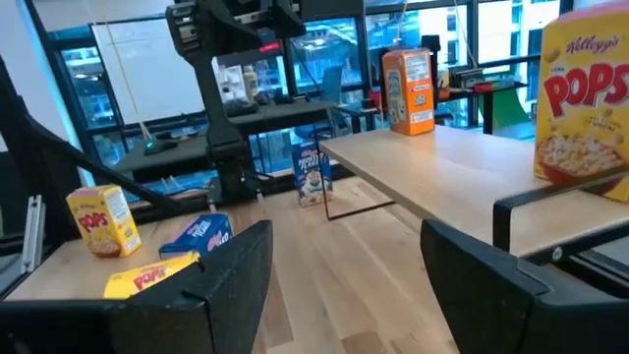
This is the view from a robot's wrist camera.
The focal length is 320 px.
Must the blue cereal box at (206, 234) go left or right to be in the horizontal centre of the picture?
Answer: right
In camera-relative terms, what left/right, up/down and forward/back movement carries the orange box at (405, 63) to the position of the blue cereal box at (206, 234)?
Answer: 23.3cm to the left / 21.8cm down / 12.8cm back
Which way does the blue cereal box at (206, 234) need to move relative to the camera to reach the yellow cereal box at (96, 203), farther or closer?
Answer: farther
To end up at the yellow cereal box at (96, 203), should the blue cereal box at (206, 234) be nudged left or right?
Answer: left
